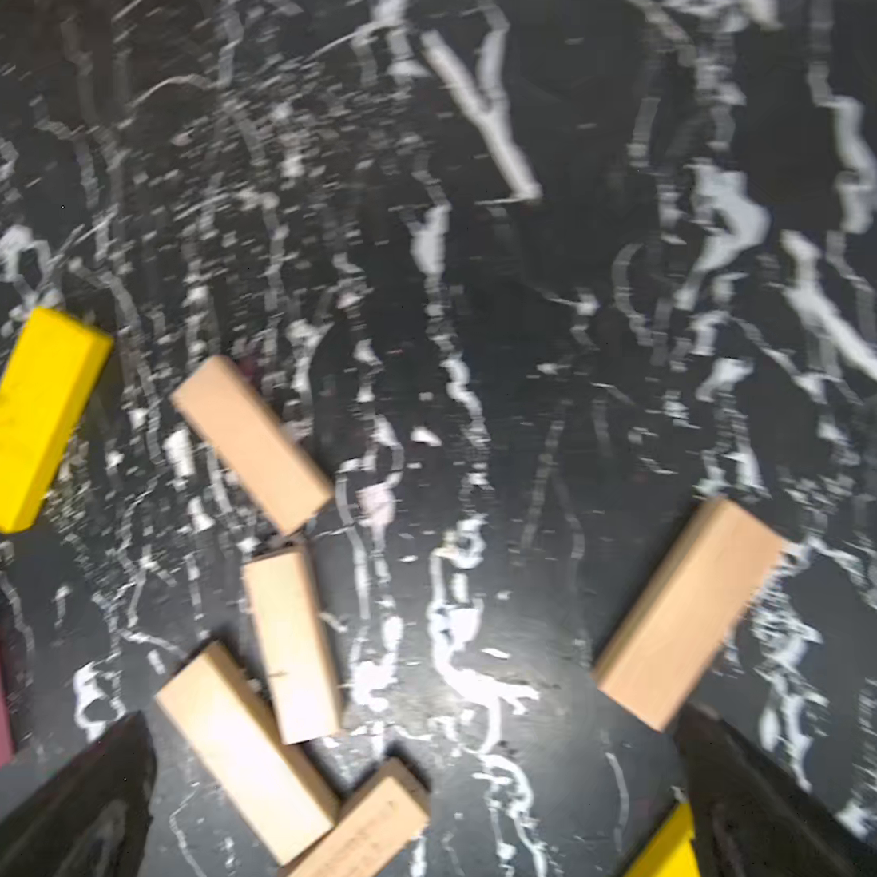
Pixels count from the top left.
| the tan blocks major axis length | 77 mm |
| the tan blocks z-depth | 231 mm |
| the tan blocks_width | 30 mm |
